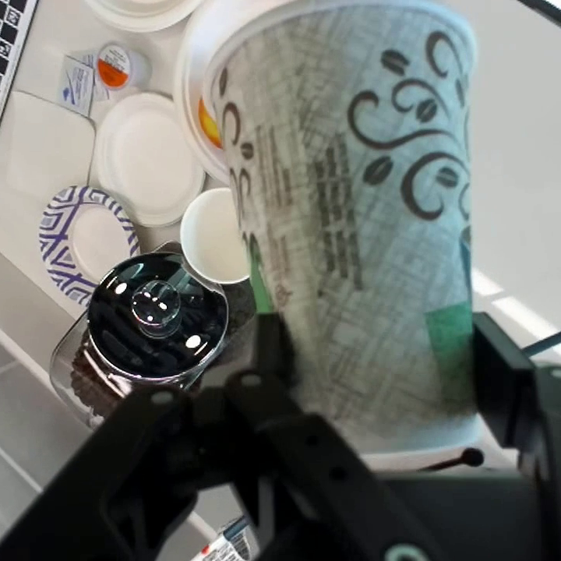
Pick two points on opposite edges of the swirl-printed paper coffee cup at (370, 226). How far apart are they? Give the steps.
Actual size ≈ 6.0 cm
Edges: (241, 227), (468, 226)
Size in pixels = √((468 - 241)² + (227 - 226)²) = 227 px
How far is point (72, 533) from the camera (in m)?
0.083
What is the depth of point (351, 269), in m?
0.143
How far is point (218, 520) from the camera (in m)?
0.631
